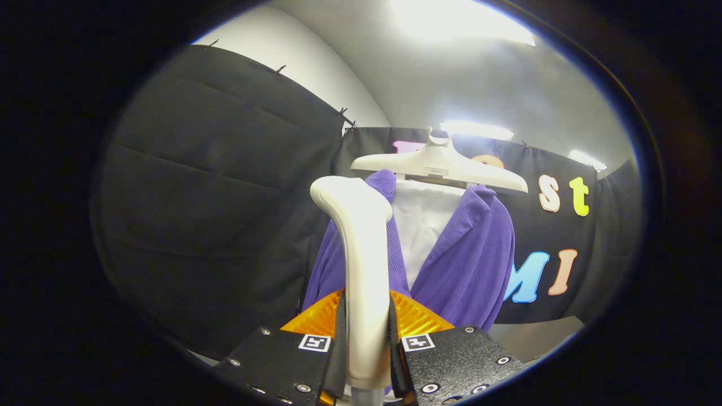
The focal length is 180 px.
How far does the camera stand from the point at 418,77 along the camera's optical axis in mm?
1863

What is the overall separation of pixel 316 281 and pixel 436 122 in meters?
3.392

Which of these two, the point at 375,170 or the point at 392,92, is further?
the point at 392,92

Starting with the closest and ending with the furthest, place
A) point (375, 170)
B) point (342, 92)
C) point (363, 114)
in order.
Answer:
point (375, 170)
point (342, 92)
point (363, 114)

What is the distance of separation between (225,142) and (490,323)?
1.038m

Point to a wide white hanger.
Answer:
(440, 167)

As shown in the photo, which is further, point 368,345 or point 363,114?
point 363,114

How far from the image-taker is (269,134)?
72.9cm

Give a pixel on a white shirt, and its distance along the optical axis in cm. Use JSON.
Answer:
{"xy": [423, 225], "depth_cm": 31.2}

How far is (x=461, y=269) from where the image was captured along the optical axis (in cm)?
24.8

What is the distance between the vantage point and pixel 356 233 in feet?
0.422

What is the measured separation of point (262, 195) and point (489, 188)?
826 mm

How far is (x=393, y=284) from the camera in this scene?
0.263m

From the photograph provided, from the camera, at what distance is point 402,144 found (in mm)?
992

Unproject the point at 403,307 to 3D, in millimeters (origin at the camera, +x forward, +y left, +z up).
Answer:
(104, -24, -73)

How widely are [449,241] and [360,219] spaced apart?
0.623 feet

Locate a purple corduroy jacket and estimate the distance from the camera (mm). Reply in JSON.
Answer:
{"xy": [467, 265], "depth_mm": 247}

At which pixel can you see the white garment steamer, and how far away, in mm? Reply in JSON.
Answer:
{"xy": [361, 254], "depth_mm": 122}

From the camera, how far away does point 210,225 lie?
20.27 inches

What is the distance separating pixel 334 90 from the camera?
1693mm

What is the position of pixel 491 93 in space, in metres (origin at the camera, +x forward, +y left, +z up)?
(1.543, -1.696, 1.823)
